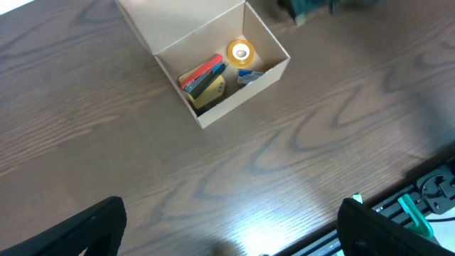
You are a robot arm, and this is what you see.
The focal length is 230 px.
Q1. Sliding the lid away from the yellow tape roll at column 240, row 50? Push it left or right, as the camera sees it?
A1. left

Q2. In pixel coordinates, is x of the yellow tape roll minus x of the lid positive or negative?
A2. positive

